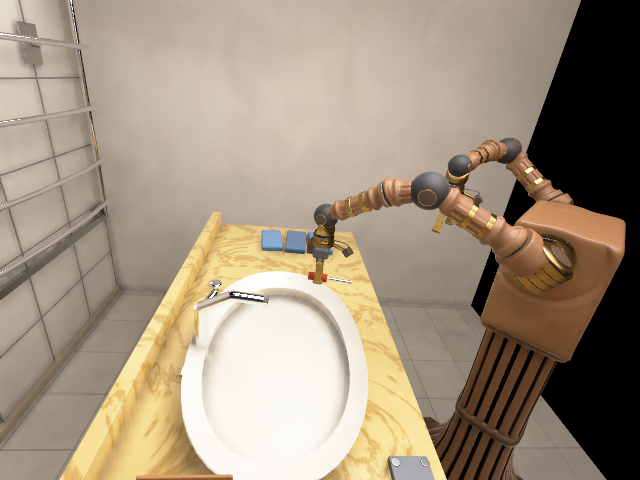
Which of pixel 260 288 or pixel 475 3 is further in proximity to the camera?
pixel 475 3

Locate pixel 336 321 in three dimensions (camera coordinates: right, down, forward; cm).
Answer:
(5.4, 26.5, 110.7)

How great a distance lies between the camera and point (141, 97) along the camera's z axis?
2074mm

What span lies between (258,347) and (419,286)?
2078mm

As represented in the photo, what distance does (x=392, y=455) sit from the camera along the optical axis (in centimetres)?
78.2

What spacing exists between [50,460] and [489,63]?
10.244 feet

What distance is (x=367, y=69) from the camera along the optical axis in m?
2.099

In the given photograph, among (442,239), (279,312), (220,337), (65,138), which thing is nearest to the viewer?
(220,337)

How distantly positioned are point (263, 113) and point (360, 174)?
761mm

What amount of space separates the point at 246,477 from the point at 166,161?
2.072m

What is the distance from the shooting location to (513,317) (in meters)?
0.966

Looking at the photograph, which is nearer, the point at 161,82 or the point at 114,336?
the point at 161,82

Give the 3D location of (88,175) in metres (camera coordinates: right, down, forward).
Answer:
(-1.455, -0.405, 2.142)

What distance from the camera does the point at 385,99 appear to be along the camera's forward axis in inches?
85.92

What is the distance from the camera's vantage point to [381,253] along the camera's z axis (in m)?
2.674

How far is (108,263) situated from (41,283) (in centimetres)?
69.0

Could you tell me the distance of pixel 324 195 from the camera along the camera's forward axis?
243.2 centimetres

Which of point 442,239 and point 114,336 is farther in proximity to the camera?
point 442,239

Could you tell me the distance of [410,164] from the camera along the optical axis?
238.0 cm

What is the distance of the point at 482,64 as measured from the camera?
2.135 metres

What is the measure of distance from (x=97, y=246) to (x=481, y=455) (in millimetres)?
2451

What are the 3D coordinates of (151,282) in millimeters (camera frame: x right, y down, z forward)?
(-1302, 328, 2634)

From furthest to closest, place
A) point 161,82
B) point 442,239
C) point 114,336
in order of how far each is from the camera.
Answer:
point 442,239, point 114,336, point 161,82
